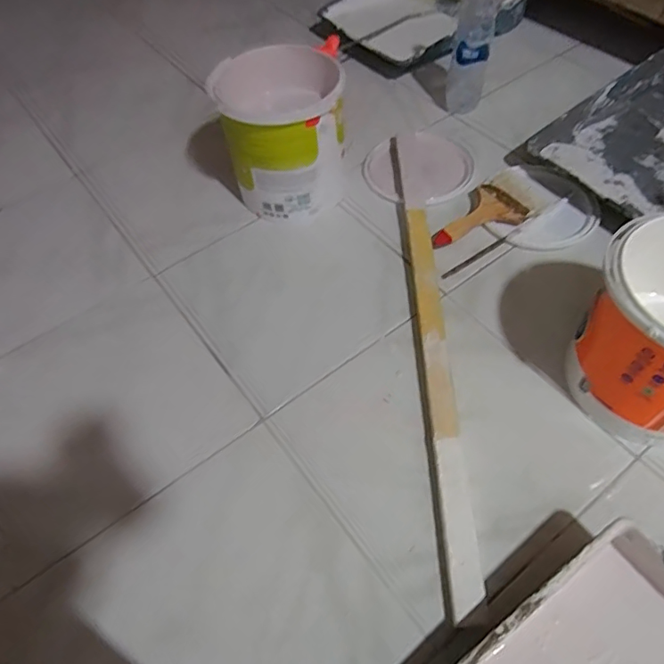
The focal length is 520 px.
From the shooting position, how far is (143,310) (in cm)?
75.4

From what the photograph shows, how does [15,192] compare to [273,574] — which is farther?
[15,192]

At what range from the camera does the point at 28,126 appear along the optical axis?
42.06 inches

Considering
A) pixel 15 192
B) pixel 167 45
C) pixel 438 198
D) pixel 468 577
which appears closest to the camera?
pixel 468 577

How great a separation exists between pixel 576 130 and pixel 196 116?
69.2 centimetres

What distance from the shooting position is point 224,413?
0.658m

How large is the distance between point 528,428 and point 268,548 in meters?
0.325

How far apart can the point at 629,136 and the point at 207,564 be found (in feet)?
3.019

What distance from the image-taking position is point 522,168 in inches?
33.75

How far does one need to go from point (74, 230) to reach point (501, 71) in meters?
0.860

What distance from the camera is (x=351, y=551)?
547 millimetres

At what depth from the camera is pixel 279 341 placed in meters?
0.713

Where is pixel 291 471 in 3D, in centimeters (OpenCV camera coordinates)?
(-4.7, 16.1, 60.1)

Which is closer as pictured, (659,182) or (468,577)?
(468,577)

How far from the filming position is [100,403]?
0.665 metres

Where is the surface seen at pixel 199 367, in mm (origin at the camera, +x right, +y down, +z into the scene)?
(-175, 47, 695)

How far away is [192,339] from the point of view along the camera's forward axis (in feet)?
2.355

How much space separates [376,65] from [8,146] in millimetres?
754

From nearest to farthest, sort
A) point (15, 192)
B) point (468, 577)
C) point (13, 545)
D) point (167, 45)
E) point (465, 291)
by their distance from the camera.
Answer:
point (468, 577)
point (13, 545)
point (465, 291)
point (15, 192)
point (167, 45)

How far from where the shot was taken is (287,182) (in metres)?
0.784

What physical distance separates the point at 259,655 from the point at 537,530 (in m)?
0.305

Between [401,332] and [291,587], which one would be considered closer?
[291,587]

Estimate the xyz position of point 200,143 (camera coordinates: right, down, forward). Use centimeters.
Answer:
(-24.4, -35.1, 98.0)
